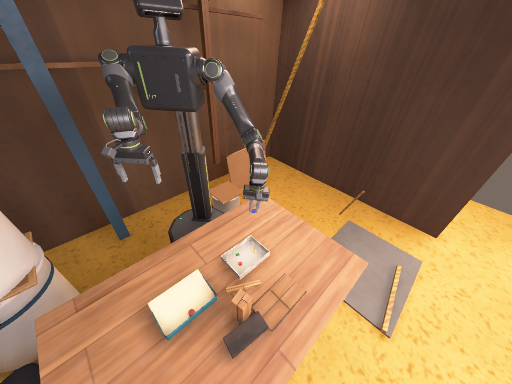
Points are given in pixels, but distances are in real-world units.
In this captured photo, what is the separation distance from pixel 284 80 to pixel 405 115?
1.464 m

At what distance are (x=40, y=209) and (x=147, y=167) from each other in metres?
0.846

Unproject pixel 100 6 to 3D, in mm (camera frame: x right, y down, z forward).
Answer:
(-1025, -1223, 1327)

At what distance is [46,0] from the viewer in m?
1.173

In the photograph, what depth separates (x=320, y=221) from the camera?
2192 millimetres

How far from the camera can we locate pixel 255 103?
8.646ft

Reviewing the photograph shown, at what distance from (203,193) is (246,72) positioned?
63.29 inches

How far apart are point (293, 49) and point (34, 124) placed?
250.1 centimetres

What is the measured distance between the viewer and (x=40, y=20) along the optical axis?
3.904 feet

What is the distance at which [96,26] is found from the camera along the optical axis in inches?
53.35

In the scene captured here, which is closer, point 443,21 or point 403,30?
point 443,21

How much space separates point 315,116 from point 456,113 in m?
1.277

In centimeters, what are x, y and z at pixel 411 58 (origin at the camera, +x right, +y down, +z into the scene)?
(129.3, -111.0, 167.4)

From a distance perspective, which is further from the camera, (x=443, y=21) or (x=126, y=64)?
(x=443, y=21)

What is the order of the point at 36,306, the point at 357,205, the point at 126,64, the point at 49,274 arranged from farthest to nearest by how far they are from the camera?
the point at 357,205
the point at 49,274
the point at 36,306
the point at 126,64

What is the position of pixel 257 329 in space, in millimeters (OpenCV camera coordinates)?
(5, 453, 664)

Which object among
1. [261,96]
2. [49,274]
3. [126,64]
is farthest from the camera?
[261,96]

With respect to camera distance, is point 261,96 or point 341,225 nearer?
point 341,225

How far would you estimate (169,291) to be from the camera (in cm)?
74.3

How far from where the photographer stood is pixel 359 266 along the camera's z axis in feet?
2.979

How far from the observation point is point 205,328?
0.689 metres

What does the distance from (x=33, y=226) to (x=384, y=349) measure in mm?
2728

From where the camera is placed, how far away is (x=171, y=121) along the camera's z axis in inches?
78.36
